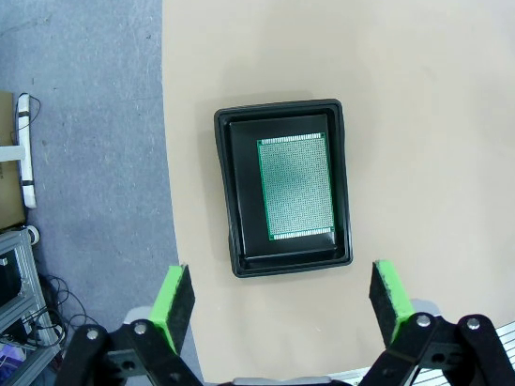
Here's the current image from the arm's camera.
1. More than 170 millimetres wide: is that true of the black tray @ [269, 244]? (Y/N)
N
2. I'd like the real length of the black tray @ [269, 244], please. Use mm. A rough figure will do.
about 189 millimetres
